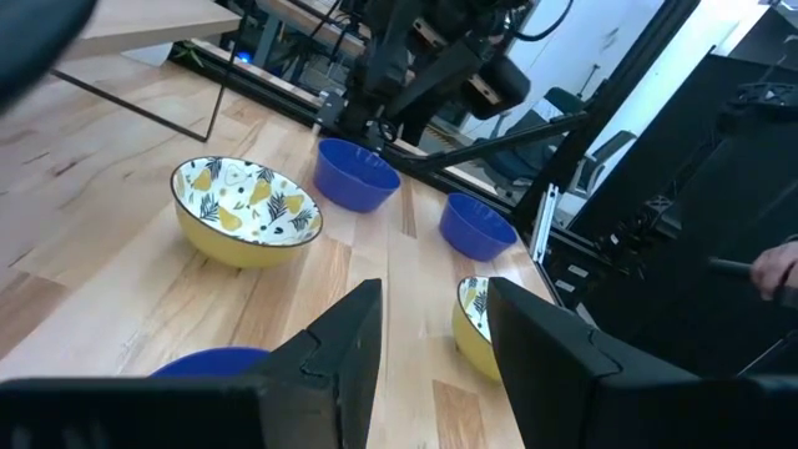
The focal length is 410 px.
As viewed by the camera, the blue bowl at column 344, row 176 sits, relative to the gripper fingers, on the left.
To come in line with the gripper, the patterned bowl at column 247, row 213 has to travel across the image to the right.
